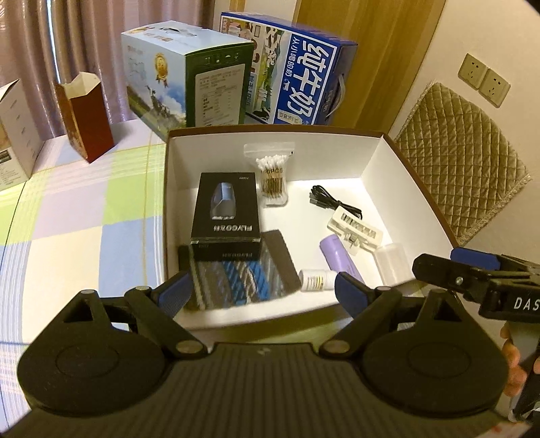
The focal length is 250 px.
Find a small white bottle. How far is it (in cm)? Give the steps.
Position in the image: (316, 280)
Endpoints: (317, 269), (317, 291)
Apparent size = 291 − 269 = 22 px
Actual size ≈ 2.8 cm
Distance = focal length × actual size / apparent size = 250 × 2.8 / 22 = 31.8 cm
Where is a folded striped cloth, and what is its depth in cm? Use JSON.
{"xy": [236, 273], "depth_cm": 29.5}
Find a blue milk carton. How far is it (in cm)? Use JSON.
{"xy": [297, 77], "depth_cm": 40.6}
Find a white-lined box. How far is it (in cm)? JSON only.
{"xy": [378, 168], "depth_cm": 40.6}
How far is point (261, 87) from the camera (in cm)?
47.1
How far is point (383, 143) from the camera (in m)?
0.382
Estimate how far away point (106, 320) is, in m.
0.064
